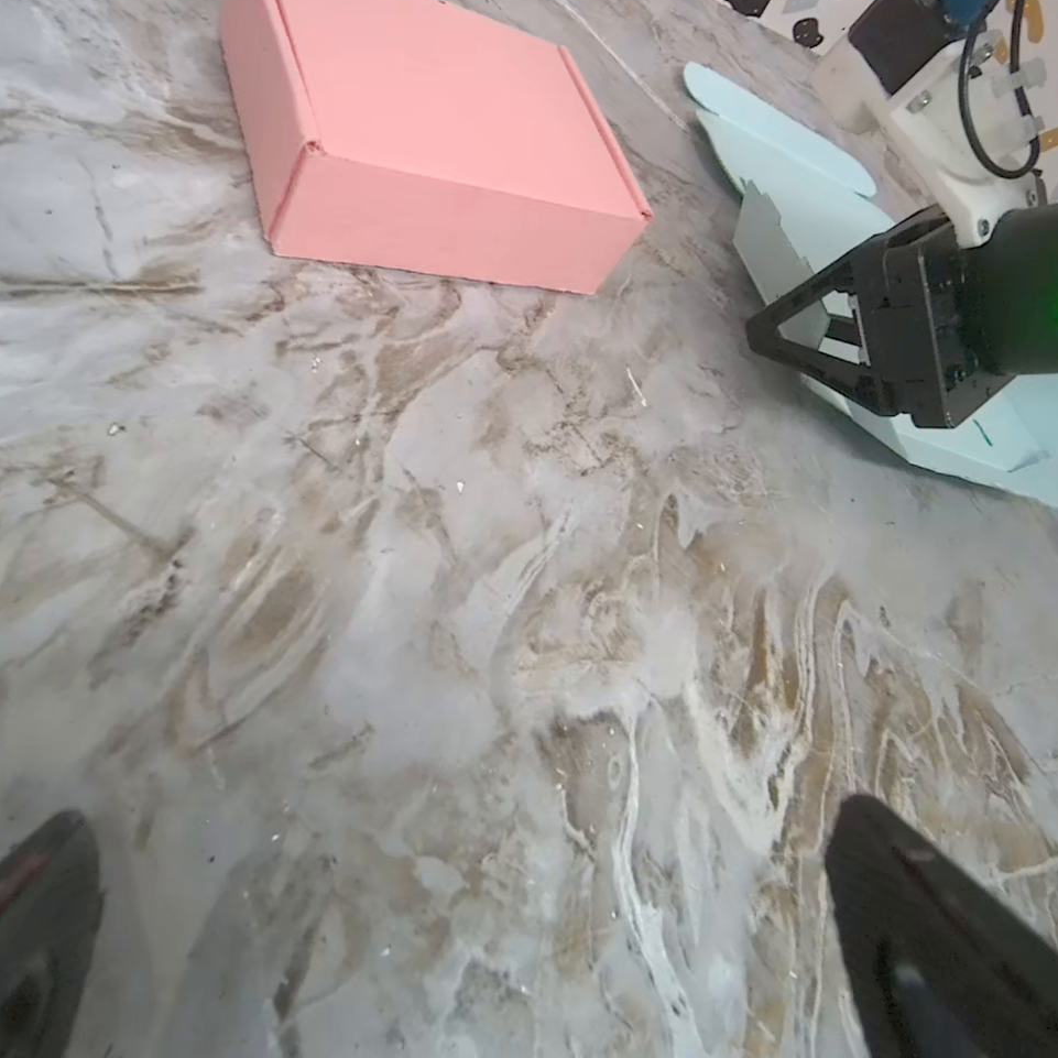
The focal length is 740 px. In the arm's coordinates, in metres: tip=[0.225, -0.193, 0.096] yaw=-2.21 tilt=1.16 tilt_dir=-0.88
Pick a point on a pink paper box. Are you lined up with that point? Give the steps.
Pink paper box: at (434, 152)
Spot straight below the gripper: (246, 925)
Offset right in the image ≈ 0.016 m
Offset up in the image ≈ 0.205 m
Image right, in the arm's axes = (cos(yaw), sin(yaw)) = (cos(-2.21), sin(-2.21)) = (-0.597, -0.803)
Image up, in the arm's axes = (-sin(yaw), cos(yaw)) = (0.803, -0.597)
Move = offset right × image right + offset up × image up = 0.016 × (-0.597, -0.803) + 0.205 × (0.803, -0.597) = (0.155, -0.135) m
Goal = tip + move = (0.225, -0.193) + (0.155, -0.135) = (0.380, -0.328) m
Distance to move = √(0.155² + (-0.135)²) = 0.206 m
Lined up (within 0.02 m)? 0.206 ≥ 0.02, so no
